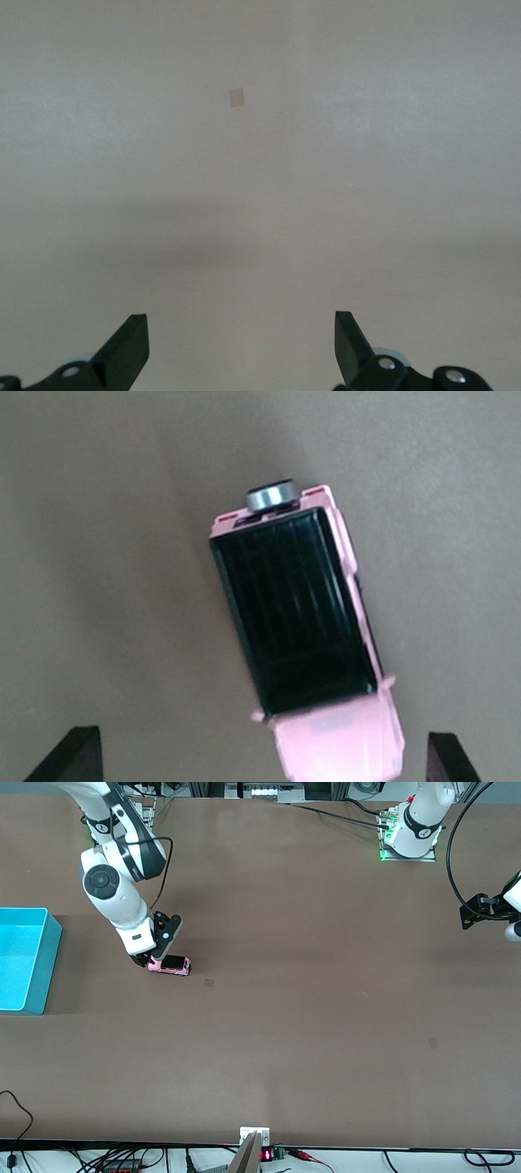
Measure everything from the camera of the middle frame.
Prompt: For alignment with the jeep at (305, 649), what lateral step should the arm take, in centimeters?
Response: 1.1 centimeters right

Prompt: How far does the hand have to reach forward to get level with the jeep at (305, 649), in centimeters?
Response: 2.8 centimeters

